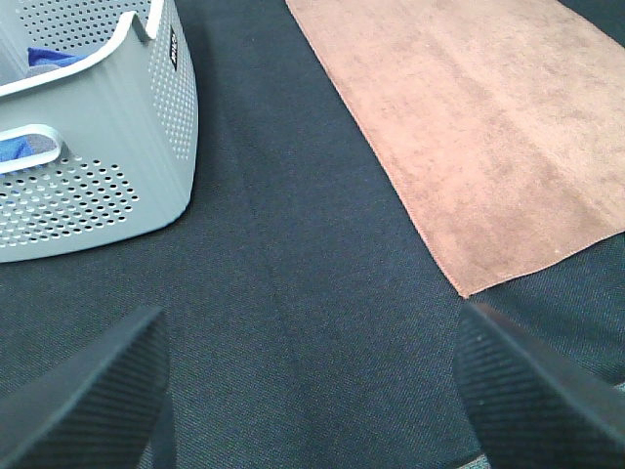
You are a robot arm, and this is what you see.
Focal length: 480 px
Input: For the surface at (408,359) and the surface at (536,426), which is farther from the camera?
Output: For the surface at (408,359) versus the surface at (536,426), the deeper object is the surface at (408,359).
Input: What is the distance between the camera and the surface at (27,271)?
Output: In this image, the depth of the surface at (27,271) is roughly 467 millimetres.
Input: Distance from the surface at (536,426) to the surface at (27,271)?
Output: The actual distance between the surface at (27,271) and the surface at (536,426) is close to 494 millimetres.
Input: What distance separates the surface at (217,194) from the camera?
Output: The z-distance from the camera to the surface at (217,194) is 498 millimetres.
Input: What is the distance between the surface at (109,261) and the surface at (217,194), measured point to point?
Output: The distance separating the surface at (109,261) and the surface at (217,194) is roughly 120 millimetres.
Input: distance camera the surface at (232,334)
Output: The surface at (232,334) is at a depth of 396 millimetres.
